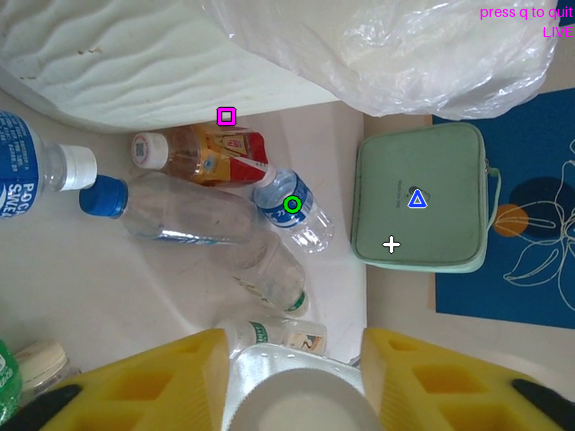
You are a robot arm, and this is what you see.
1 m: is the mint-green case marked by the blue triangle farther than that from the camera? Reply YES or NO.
NO
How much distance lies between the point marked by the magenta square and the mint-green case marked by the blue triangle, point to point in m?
Close to 0.483 m.
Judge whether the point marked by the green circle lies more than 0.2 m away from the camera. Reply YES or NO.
YES
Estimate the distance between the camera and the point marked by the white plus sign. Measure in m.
0.635 m or so.
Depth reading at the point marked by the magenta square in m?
That's 0.224 m.
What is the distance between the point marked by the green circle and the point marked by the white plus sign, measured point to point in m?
They're about 0.288 m apart.
